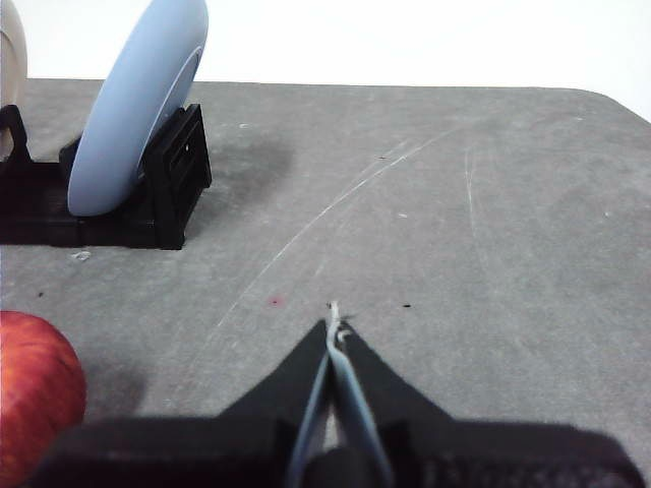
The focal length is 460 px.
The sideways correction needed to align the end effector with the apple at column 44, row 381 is twelve centimetres to the left.
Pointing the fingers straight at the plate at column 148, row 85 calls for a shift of twelve centimetres to the left and six centimetres up.
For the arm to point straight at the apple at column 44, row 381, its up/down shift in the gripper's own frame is five centimetres down.
